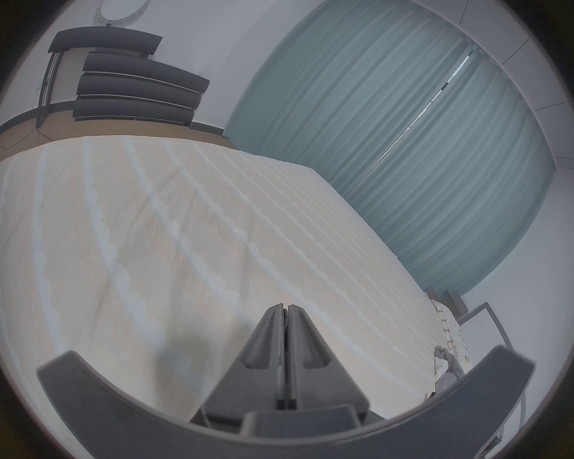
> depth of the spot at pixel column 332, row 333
About 18.8cm
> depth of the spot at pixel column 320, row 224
About 43.0cm
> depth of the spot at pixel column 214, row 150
About 35.0cm
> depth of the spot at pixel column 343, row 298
About 25.8cm
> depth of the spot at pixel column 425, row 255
About 112.4cm
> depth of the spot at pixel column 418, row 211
About 107.2cm
